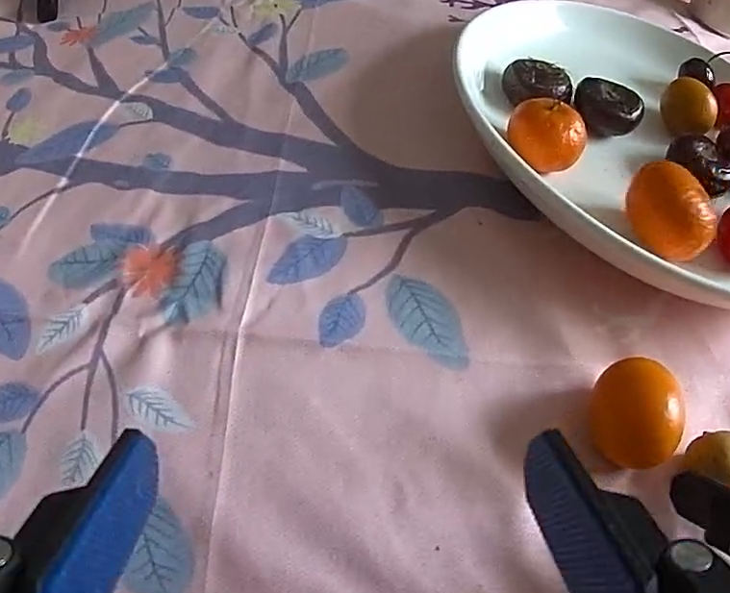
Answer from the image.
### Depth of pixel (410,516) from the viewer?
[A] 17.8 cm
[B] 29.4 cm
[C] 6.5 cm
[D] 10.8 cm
A

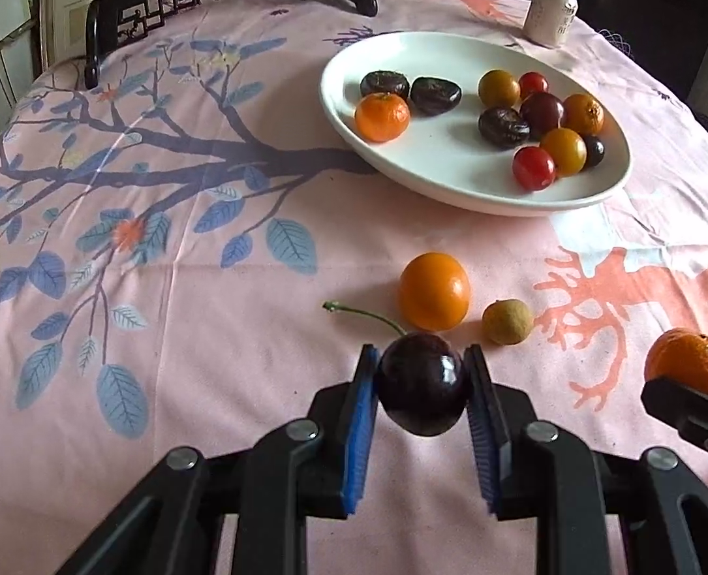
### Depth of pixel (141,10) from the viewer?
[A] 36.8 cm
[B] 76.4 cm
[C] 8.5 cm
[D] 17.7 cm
A

